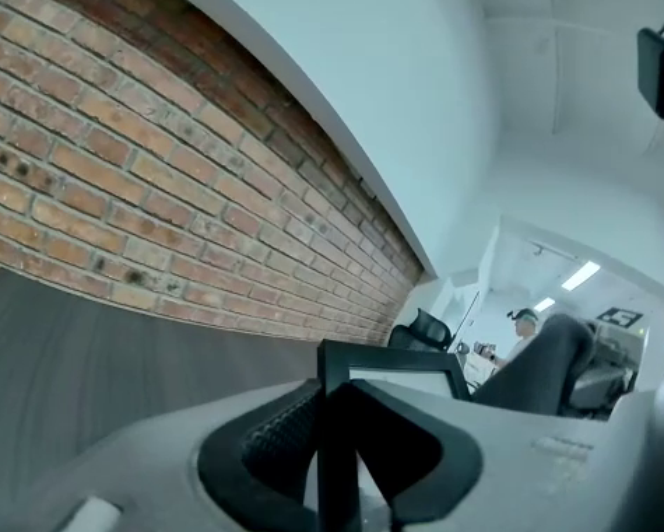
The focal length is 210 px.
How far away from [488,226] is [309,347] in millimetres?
1574

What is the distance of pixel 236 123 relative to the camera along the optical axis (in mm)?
453

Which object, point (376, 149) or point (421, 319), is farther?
point (421, 319)

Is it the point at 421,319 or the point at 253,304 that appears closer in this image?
the point at 253,304

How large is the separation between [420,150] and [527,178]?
1504 millimetres

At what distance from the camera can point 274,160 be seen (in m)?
0.555

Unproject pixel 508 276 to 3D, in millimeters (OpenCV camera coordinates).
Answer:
(4021, 195, 3979)

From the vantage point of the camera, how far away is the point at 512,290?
419.4 cm

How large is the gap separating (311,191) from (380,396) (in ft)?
2.193

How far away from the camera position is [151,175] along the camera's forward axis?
0.375 m

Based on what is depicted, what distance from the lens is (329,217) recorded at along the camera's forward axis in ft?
2.505

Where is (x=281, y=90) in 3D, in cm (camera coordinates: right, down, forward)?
(-13.9, -47.7, 48.1)

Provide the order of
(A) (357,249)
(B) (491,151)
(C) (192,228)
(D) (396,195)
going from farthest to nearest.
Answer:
1. (B) (491,151)
2. (A) (357,249)
3. (D) (396,195)
4. (C) (192,228)

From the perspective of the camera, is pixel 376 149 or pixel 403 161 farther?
pixel 403 161

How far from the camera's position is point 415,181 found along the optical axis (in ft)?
2.656

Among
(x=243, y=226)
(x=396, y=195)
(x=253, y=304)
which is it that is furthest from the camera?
(x=396, y=195)

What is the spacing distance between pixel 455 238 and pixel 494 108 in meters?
1.148

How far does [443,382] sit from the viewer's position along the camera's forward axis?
0.125 metres

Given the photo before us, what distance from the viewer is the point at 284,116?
0.520 metres

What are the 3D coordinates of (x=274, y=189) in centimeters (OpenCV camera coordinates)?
(-16.6, -22.2, 59.0)

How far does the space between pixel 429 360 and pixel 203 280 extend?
59.2 centimetres

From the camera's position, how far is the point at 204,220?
493mm

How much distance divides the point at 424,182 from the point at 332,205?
0.447 meters
